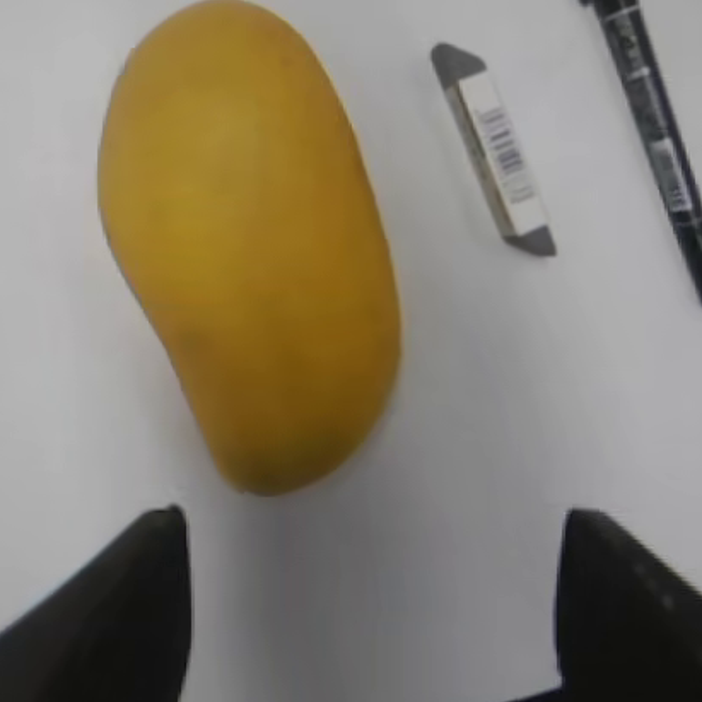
Q: If the mango were pushed a little toward the left edge of the frame, would it get farther from the centre? Format: JSON
A: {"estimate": "yes"}
Q: To put the mango dead centre, is aiming the camera a bit more to the right the correct fix? Format: JSON
A: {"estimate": "no"}
